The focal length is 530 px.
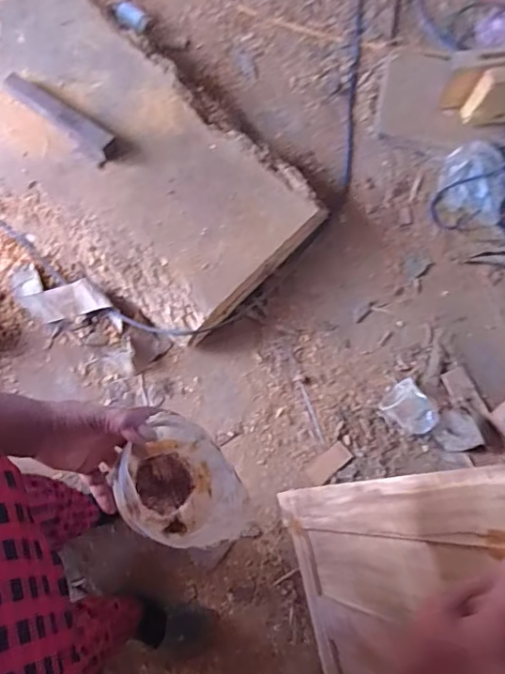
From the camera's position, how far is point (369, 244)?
1.389 m

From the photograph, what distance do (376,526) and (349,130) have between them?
3.643ft

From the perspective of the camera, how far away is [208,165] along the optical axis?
1.301 meters

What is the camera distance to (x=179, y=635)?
110.0cm

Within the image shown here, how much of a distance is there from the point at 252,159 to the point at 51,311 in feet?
2.070

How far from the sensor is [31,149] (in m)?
1.312

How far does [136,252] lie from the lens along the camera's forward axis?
1237 millimetres

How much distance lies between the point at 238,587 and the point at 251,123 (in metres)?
1.177

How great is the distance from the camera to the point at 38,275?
1.315m

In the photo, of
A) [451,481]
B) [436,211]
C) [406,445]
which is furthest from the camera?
[436,211]

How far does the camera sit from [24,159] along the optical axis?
1.308 m

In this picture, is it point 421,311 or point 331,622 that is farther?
point 421,311

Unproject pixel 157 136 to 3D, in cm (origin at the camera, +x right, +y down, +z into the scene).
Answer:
(-25.0, -49.2, 131.1)

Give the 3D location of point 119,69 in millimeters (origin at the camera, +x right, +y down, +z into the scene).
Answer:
(-362, -693, 1377)

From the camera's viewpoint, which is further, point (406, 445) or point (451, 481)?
point (406, 445)

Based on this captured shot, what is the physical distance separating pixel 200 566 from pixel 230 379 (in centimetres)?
42.4

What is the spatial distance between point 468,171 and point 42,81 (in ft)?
3.671

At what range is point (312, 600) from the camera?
101.3 cm

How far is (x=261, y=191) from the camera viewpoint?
1.293 m

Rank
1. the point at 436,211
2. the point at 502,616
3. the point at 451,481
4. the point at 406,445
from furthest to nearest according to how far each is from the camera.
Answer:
the point at 436,211
the point at 406,445
the point at 451,481
the point at 502,616

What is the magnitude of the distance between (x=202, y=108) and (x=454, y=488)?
1145 millimetres

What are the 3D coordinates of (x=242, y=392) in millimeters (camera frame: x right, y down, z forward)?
(-37, 138, 1258)
